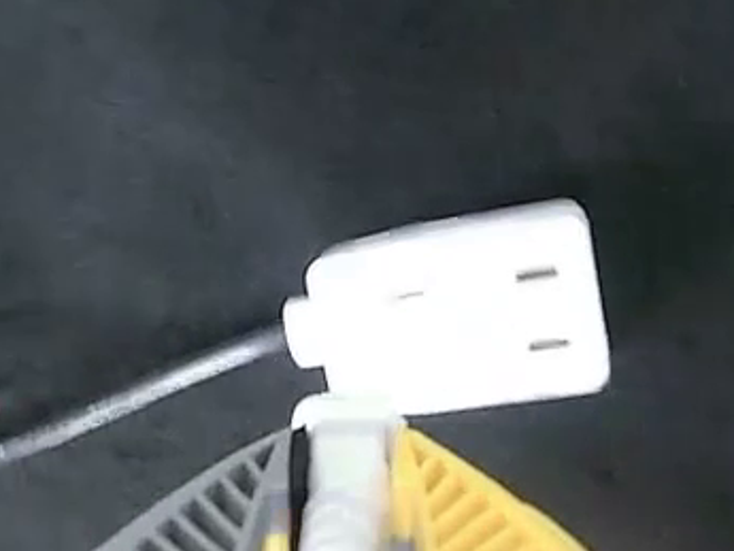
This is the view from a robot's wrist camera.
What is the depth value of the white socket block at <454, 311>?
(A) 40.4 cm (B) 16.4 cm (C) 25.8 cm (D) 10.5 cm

(B) 16.4 cm

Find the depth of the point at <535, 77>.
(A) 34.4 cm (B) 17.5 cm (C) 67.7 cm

(B) 17.5 cm

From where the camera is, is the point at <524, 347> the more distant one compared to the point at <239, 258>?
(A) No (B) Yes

(A) No

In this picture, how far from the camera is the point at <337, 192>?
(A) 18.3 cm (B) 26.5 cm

(A) 18.3 cm

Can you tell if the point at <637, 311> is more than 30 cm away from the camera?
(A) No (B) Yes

(A) No

